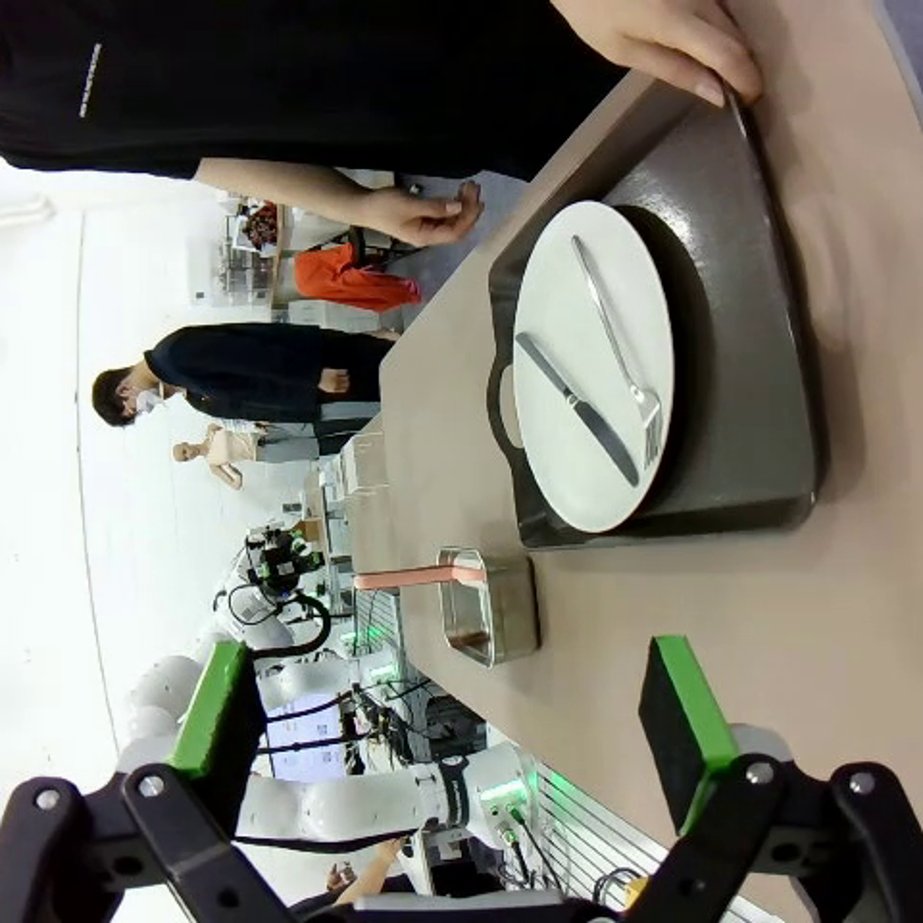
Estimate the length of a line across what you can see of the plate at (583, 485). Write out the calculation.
Real size ≈ 25.3 cm
Edge pixels: (594, 202), (594, 531)
Size in pixels = 531 - 202 = 329 px
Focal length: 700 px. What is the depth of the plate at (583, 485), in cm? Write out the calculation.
Distance = focal length * real size / size in pixels = 700 * 25.3 / 329 = 53.8 cm
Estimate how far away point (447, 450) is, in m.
0.97
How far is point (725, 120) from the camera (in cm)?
36.7
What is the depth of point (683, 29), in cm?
33.2
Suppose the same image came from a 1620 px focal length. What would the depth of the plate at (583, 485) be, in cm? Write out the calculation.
Distance = focal length * real size / size in pixels = 1620 * 25.3 / 329 = 124.6 cm
